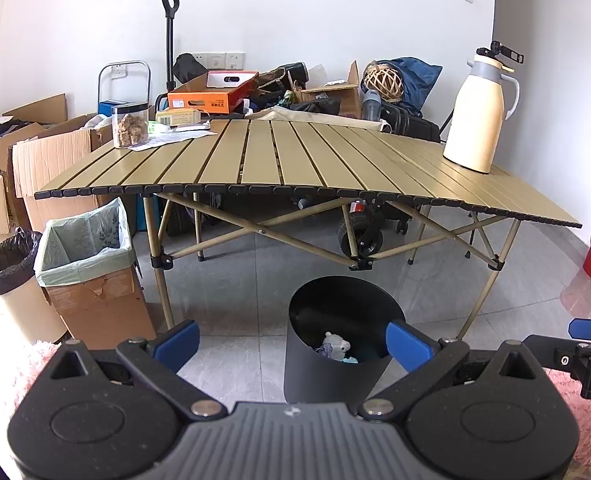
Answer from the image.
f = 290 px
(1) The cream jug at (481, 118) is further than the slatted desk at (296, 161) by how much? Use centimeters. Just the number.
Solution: 8.5
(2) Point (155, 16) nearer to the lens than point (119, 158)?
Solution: No
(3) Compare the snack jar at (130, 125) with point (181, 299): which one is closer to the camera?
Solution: snack jar at (130, 125)
